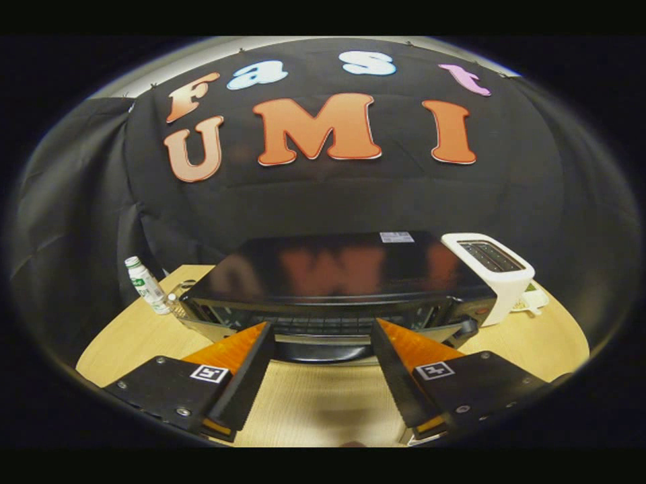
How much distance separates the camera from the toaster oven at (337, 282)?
25.4 centimetres
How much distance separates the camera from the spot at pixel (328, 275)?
27.2 centimetres
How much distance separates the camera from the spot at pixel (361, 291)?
23.3 centimetres
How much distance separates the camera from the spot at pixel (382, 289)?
23.3 centimetres
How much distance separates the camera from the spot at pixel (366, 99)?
47.1 centimetres
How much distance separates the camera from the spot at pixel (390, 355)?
10.2 centimetres
